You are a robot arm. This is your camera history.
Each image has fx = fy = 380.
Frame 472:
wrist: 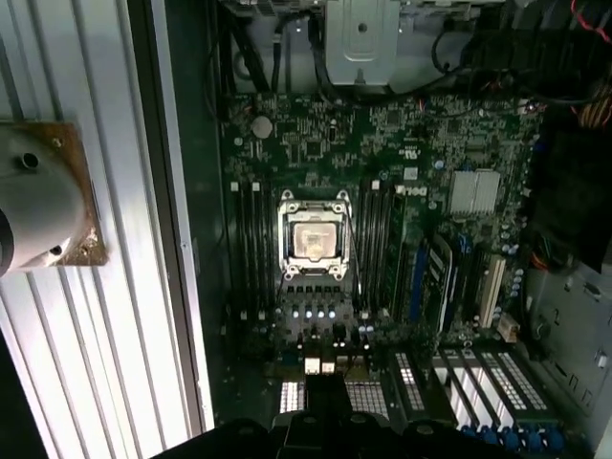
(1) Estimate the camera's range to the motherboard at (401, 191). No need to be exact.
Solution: 15 inches.
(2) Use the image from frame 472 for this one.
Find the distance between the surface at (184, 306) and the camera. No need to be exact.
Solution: It's about 10 inches away.
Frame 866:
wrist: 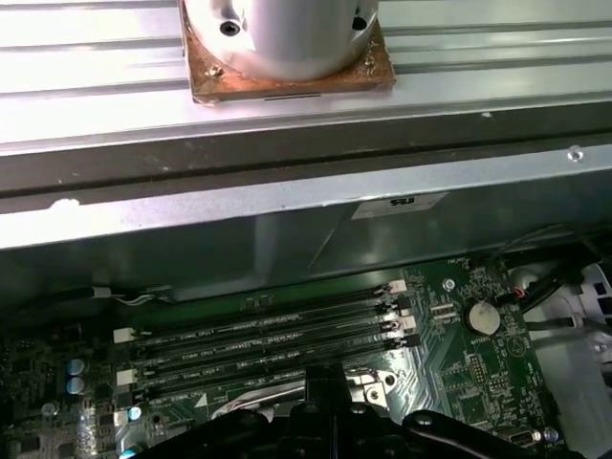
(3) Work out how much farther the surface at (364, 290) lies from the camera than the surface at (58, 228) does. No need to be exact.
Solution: Depth difference is 6 inches.
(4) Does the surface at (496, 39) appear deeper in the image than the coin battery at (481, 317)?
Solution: Yes
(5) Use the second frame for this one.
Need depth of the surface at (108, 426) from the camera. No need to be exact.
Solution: About 7 inches from the camera.
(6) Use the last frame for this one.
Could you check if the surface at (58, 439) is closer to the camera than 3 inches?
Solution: No
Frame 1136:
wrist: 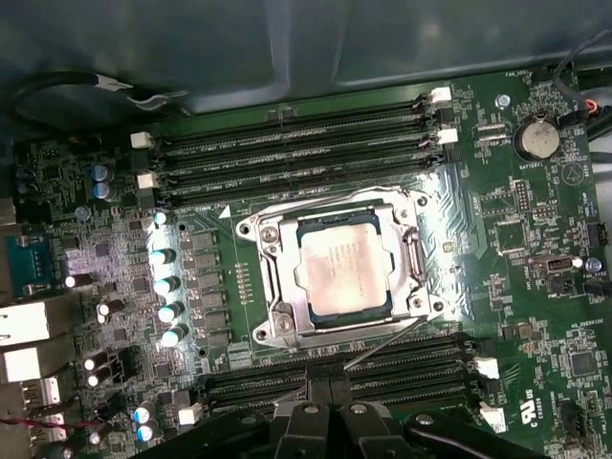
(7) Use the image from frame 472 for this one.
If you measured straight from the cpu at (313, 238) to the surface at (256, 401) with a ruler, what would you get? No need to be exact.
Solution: Just about 7 inches.
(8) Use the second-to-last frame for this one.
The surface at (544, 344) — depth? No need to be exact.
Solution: 10 inches or so.
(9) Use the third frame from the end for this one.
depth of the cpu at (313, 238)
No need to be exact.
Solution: It's 16 inches away.
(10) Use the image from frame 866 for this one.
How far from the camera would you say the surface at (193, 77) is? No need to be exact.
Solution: It's roughly 11 inches from the lens.
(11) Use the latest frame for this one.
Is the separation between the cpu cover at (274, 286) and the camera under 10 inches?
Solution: Yes
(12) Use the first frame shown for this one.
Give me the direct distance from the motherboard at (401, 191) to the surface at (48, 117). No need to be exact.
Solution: Close to 14 inches.
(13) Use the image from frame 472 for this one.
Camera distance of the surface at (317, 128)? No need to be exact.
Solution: 14 inches.
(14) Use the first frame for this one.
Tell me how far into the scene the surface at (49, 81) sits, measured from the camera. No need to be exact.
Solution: The surface at (49, 81) sits about 14 inches away.
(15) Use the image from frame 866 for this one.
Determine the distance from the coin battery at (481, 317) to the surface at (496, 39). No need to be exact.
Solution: I get 10 inches.
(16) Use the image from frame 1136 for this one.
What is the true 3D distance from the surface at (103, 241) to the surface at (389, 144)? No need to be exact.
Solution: I get 6 inches.
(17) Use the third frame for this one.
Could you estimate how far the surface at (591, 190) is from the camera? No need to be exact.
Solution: Maybe 8 inches.
